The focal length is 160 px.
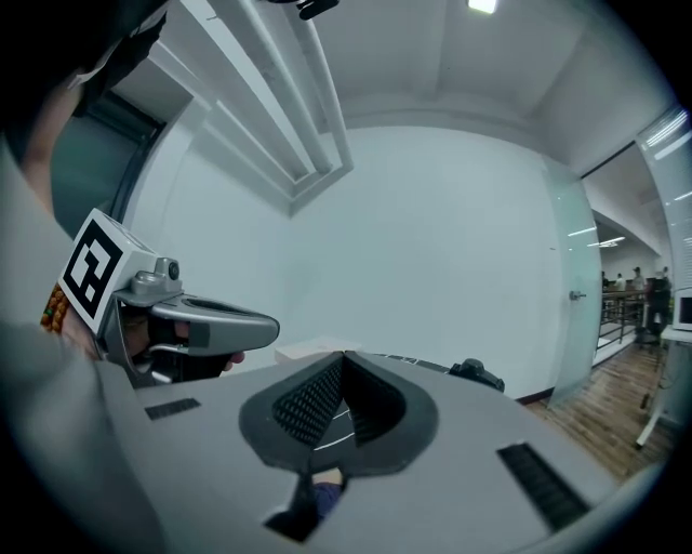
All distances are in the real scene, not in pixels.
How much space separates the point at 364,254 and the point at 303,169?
1.033 meters

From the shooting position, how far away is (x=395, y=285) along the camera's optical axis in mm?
1022

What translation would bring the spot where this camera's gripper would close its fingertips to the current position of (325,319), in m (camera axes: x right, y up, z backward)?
(-0.134, -0.269, -1.000)

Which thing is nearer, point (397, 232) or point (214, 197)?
point (214, 197)

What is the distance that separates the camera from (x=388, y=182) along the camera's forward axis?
114.1cm

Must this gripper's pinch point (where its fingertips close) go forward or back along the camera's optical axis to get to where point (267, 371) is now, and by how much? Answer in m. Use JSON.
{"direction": "back", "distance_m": 0.037}

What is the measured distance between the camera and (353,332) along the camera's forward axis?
1044 mm

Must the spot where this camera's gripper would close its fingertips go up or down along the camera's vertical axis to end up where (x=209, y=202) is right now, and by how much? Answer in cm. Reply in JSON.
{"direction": "up", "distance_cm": 40.7}

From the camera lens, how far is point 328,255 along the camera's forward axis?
3.899 ft

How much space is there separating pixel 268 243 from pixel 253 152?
2.194ft

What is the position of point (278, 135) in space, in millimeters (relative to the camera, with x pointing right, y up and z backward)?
(-514, 1045, -968)

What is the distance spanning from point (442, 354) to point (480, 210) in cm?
102.7

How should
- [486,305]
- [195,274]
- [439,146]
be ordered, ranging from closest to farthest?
1. [195,274]
2. [486,305]
3. [439,146]

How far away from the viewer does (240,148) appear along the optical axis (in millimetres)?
776

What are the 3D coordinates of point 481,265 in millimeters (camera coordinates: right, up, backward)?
(893, 52, -896)

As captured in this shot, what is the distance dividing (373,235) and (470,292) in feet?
2.476

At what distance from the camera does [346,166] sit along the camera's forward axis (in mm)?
1231

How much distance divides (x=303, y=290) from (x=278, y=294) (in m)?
0.190

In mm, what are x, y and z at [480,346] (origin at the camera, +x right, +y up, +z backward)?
(893, -487, -850)

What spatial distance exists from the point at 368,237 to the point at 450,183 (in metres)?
0.763

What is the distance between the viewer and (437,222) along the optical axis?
1006mm

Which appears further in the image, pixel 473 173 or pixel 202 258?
pixel 473 173

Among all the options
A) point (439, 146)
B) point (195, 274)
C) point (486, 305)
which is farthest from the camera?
point (439, 146)

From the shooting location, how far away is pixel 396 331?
0.979 m

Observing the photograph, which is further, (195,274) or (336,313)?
(336,313)

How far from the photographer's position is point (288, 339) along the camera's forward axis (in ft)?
3.789

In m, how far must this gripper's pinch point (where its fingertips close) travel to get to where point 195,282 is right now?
0.822
